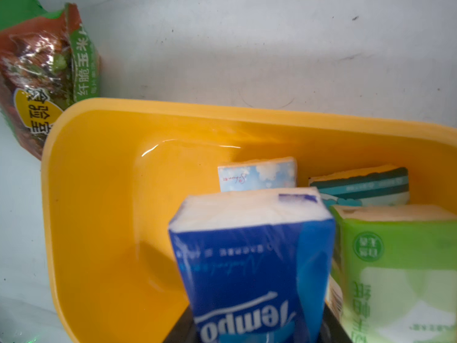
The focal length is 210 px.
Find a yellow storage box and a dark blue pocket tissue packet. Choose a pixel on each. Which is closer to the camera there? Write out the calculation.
Yellow storage box: pixel (99, 221), depth: about 16.0 cm
Dark blue pocket tissue packet: pixel (252, 259), depth: about 5.5 cm
Depths: 5.5 < 16.0
Answer: dark blue pocket tissue packet
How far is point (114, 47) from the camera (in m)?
0.170
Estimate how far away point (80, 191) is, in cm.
14.3
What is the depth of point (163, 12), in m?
0.156
